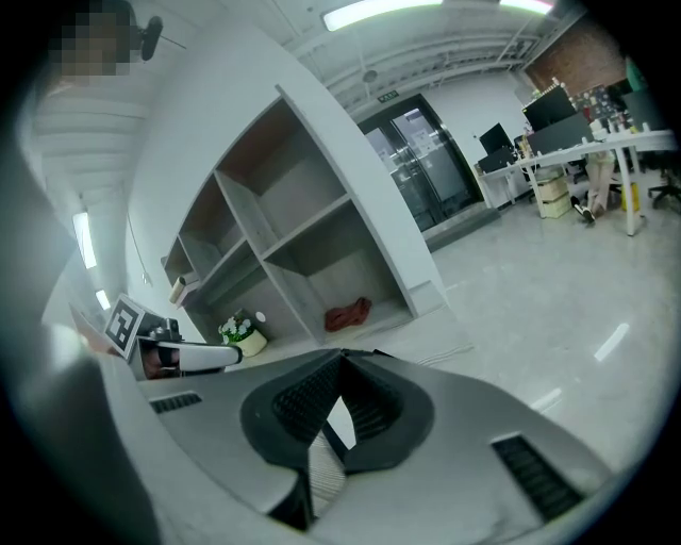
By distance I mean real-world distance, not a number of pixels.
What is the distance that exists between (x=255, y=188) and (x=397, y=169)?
3.11 meters

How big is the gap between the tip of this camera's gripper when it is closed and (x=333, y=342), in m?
0.32

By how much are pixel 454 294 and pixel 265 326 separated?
5.870 ft

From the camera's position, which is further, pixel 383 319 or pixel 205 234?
pixel 205 234

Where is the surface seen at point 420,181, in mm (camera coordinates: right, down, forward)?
(1574, -1672, 2659)

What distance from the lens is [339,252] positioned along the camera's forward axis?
45.0cm

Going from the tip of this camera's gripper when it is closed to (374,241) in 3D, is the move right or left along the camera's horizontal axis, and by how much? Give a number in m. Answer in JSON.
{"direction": "right", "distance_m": 0.100}

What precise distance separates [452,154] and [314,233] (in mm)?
3599

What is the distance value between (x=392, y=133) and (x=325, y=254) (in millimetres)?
3422

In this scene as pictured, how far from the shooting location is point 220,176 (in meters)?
0.33

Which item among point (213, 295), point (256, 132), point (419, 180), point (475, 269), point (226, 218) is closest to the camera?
point (256, 132)

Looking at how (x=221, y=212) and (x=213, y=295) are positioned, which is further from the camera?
(x=213, y=295)

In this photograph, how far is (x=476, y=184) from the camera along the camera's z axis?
7.741ft

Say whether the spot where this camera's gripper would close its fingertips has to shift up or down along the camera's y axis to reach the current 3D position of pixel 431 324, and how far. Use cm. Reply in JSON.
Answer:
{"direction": "down", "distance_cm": 5.1}

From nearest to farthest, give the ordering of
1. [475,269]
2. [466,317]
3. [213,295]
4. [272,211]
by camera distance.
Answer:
1. [272,211]
2. [213,295]
3. [466,317]
4. [475,269]

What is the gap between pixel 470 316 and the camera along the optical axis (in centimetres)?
112.9

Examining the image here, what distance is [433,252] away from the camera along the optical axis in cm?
264.0

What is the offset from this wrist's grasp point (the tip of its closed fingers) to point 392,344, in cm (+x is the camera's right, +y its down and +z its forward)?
(10.7, 9.1, 17.0)

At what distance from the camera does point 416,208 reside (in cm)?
285.8

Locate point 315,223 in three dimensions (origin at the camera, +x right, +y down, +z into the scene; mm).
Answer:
(-48, -93, 318)

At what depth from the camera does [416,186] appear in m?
2.72

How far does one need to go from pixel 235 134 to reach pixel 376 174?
0.51 metres

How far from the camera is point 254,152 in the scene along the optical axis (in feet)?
1.16

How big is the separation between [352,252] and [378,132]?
11.121ft

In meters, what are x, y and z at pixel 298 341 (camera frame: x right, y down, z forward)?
(-0.137, 0.246, 0.501)

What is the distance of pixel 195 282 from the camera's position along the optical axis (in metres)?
0.49

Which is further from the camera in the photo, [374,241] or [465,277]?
[465,277]
